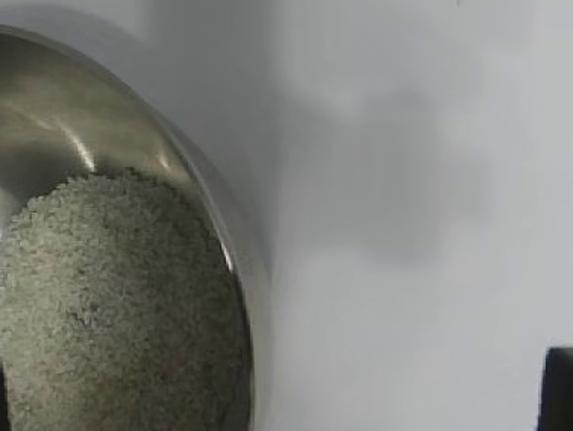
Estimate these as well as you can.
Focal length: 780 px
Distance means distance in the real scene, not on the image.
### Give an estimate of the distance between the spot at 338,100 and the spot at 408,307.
0.08m

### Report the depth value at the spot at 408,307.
0.27m

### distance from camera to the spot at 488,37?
0.26m

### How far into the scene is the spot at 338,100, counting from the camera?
0.28m

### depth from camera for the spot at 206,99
0.29m

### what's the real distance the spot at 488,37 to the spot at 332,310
0.11m

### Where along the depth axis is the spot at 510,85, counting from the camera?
0.26m

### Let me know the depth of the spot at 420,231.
0.27m

